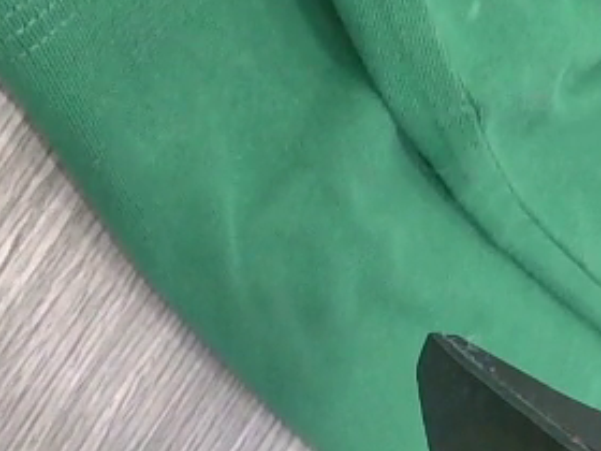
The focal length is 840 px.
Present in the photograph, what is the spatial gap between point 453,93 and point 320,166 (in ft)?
0.107

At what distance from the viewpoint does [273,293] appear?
180 mm

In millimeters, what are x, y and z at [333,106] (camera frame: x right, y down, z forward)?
(6, -24, 177)

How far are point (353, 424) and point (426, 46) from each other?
0.090 m

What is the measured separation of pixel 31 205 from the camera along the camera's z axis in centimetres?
15.1

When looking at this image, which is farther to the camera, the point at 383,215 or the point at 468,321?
the point at 468,321

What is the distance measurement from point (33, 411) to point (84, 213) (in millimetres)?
41

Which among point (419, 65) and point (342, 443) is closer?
point (419, 65)

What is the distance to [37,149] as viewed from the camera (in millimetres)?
149

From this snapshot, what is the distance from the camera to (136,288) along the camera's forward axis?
16.8 centimetres

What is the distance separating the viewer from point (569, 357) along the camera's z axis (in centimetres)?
25.1

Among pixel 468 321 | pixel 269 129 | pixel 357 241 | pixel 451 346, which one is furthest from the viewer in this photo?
pixel 468 321

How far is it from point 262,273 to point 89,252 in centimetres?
3.7

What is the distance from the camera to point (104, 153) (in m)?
0.149

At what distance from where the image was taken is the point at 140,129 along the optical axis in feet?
0.501

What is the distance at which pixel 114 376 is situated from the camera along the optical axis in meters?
0.169

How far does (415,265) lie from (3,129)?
10.2 centimetres

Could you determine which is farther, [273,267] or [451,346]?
[273,267]

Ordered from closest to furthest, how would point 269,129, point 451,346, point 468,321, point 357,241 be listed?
point 451,346, point 269,129, point 357,241, point 468,321

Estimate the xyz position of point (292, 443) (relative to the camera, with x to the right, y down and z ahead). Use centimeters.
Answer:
(-0.2, 5.3, 20.4)

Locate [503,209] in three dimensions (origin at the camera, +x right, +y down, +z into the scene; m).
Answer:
(0.049, -0.004, 0.213)

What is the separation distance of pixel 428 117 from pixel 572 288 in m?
0.081

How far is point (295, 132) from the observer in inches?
6.82
